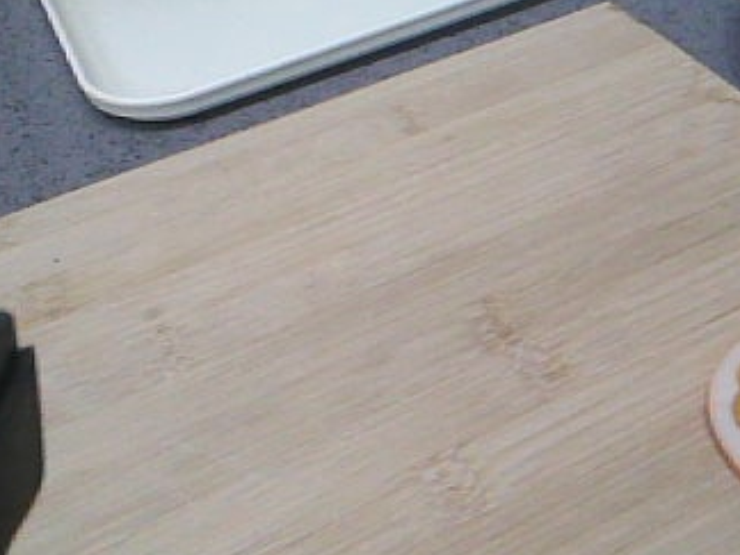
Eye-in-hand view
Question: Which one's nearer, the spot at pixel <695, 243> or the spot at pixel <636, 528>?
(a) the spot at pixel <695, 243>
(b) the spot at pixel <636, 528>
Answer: (b) the spot at pixel <636, 528>

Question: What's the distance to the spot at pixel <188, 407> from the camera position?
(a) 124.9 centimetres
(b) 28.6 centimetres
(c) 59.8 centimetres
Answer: (b) 28.6 centimetres

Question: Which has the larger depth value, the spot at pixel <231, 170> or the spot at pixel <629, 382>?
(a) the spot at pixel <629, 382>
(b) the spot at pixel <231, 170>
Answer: (b) the spot at pixel <231, 170>

